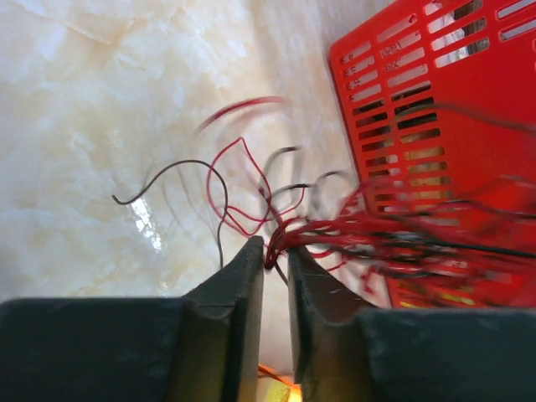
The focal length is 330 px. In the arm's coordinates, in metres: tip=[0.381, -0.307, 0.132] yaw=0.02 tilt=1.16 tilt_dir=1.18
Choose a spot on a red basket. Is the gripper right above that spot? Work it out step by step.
Red basket: at (455, 52)
Going straight down, the gripper lands at: (165, 244)
Error right in the image: about 0.185 m
Error up in the image: about 0.160 m
Image right, in the arm's axes = (cos(yaw), sin(yaw)) = (cos(0.02), sin(0.02)) = (1.000, 0.020)
Image up, in the arm's axes = (-sin(yaw), cos(yaw)) = (-0.020, 1.000)
Move = error right * image right + error up * image up = 0.185 * (1.000, 0.020) + 0.160 * (-0.020, 1.000) = (0.182, 0.164) m
Goal = tip + move = (0.381, -0.307) + (0.182, 0.164) = (0.563, -0.143) m
Length of the move = sqrt(0.182^2 + 0.164^2) = 0.245 m
Lined up (within 0.02 m)? 0.245 >= 0.02, so no
